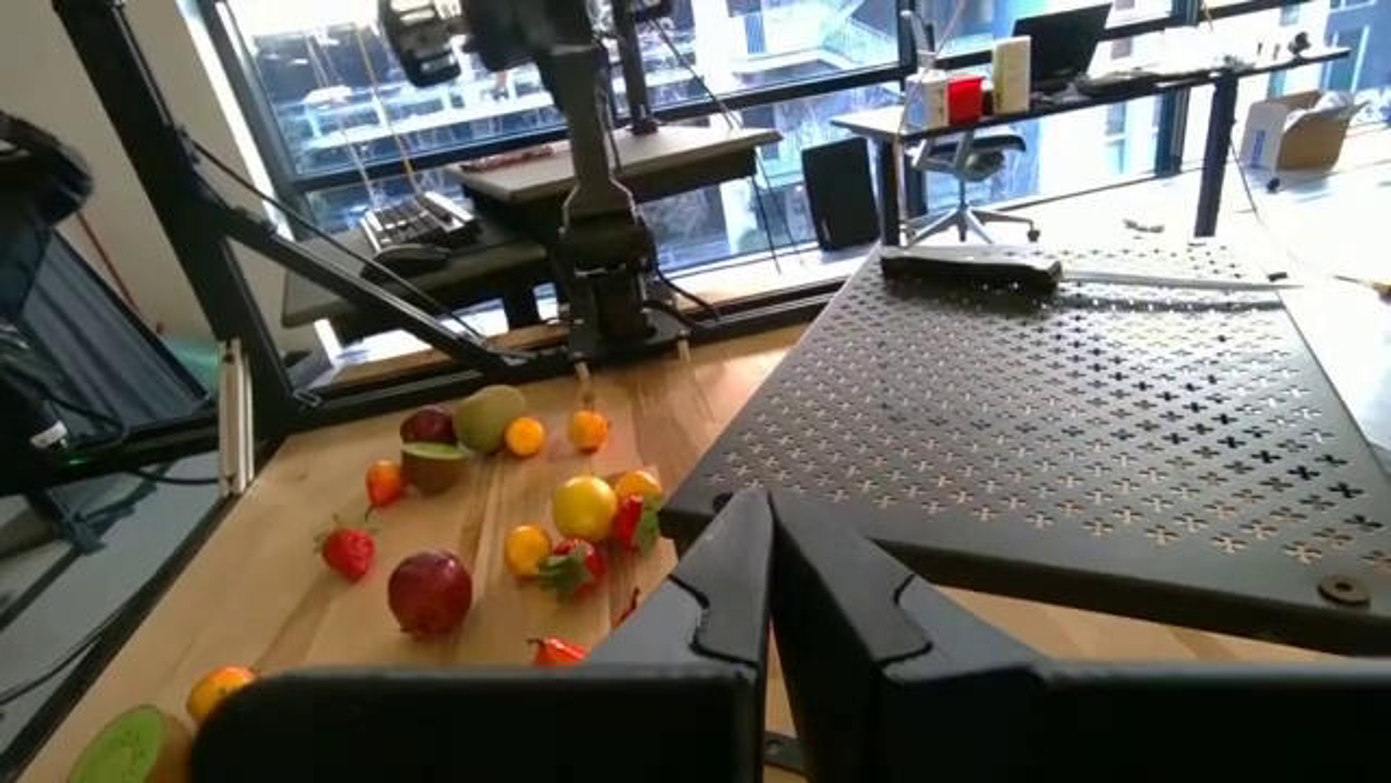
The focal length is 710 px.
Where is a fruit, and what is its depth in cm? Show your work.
Pixel: (431, 583)
Opposite edges: (411, 555), (448, 629)
Apparent span = sqrt((448 - 411)^2 + (629 - 555)^2) = 83 px
Actual span ≈ 4.8 cm
Distance from the camera = focal length * actual span / apparent span = 710 * 4.8 / 83 = 41.1 cm
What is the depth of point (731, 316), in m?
0.785
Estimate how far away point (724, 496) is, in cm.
25.0
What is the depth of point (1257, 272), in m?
0.356
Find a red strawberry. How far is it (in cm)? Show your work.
Pixel: (572, 568)
Opposite edges: (556, 590), (590, 545)
Apparent span = sqrt((590 - 556)^2 + (590 - 545)^2) = 56 px
Actual span ≈ 3.3 cm
Distance from the camera = focal length * actual span / apparent span = 710 * 3.3 / 56 = 41.8 cm
